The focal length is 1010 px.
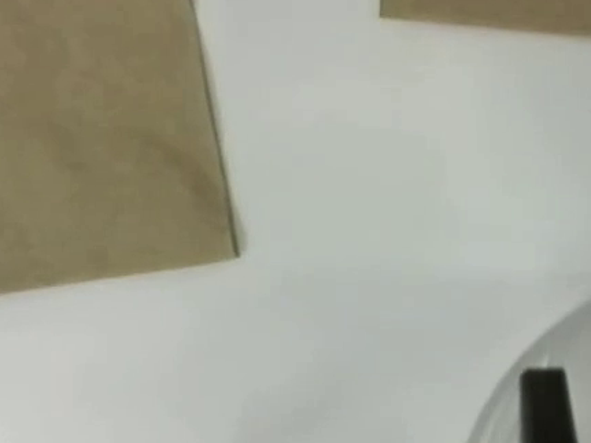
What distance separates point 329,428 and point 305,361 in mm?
20

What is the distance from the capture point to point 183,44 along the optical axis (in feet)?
0.92

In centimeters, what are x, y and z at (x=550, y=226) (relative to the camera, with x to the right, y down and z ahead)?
(6.7, 0.1, 26.1)

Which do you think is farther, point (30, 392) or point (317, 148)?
point (30, 392)

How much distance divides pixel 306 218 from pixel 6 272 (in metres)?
0.08

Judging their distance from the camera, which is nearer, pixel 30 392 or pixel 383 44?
pixel 383 44

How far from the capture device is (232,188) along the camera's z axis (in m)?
0.28

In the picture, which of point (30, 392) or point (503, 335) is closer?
point (503, 335)

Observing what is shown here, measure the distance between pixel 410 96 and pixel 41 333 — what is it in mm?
121

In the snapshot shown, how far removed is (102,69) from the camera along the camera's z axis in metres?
0.28

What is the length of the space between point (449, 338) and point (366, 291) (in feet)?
0.08

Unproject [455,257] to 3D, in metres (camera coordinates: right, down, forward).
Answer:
(0.043, 0.009, 0.267)

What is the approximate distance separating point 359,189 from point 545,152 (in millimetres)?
50

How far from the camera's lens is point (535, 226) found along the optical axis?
262 millimetres

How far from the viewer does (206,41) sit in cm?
28.0

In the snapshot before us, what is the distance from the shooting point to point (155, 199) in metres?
0.28

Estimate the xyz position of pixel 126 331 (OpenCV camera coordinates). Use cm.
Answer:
(-4.5, 3.1, 29.0)

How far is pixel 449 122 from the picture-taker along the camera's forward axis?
0.874ft

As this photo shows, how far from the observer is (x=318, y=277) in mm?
276

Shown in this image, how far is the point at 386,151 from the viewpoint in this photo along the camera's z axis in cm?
27.1

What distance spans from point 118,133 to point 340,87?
0.06 m
